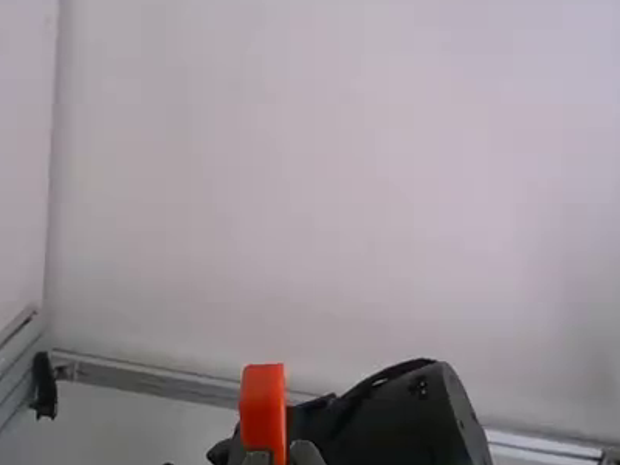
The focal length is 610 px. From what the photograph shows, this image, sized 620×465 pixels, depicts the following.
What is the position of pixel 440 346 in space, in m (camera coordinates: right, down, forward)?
(0.202, 0.178, 0.946)

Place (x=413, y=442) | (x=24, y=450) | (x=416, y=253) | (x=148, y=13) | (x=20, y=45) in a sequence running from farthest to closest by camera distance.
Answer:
(x=24, y=450)
(x=416, y=253)
(x=148, y=13)
(x=20, y=45)
(x=413, y=442)

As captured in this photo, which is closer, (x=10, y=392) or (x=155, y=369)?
(x=10, y=392)

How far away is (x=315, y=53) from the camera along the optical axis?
2.752 feet

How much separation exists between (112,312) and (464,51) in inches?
25.35

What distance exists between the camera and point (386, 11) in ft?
2.71

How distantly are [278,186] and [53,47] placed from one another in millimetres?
366

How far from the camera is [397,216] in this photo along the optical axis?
0.90 metres

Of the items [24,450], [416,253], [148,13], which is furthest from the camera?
[24,450]

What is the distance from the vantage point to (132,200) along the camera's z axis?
88.7cm

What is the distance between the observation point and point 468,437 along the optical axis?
25.7 cm

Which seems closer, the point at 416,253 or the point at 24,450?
the point at 416,253

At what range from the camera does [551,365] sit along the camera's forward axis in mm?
957

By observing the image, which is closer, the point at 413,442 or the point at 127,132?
the point at 413,442

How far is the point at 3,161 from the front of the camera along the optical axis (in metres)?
0.73

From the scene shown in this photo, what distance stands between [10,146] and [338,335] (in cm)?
53.8

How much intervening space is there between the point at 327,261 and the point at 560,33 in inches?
17.47

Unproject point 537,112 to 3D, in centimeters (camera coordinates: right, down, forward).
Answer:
(31.3, -16.5, 86.0)

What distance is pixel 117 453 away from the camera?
97.4cm

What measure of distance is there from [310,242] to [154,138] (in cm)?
27.3

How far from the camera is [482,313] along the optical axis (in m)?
0.93

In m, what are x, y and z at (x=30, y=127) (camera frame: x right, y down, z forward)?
(-0.374, -0.139, 0.793)

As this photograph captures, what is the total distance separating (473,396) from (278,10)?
0.66 metres
